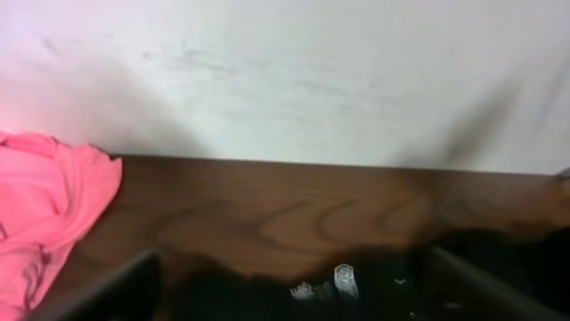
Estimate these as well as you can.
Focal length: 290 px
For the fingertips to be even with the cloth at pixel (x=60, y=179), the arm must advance 17 cm.
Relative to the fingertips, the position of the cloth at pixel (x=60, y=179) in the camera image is higher.
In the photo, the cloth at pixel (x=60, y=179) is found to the left of the gripper.
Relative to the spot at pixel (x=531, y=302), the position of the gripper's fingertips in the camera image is higher.
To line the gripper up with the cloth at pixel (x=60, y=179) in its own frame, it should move 22 cm left and 7 cm down.
